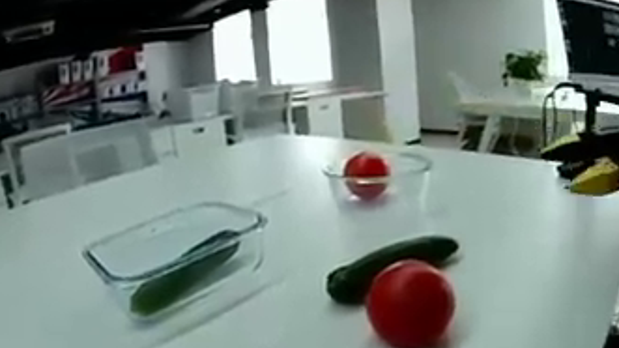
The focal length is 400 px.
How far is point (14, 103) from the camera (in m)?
4.194
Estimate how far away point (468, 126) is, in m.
2.644
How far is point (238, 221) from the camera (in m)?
0.438
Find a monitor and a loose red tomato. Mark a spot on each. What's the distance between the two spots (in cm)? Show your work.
Monitor: at (599, 40), depth: about 81.3 cm
Loose red tomato: at (410, 304), depth: about 28.2 cm
Gap across the image: about 78.2 cm
Depth gap = 81.3 - 28.2 = 53.1 cm
Distance = sqrt(gap across the image^2 + depth gap^2) = sqrt(78.2^2 + 53.1^2) = 94.5 cm
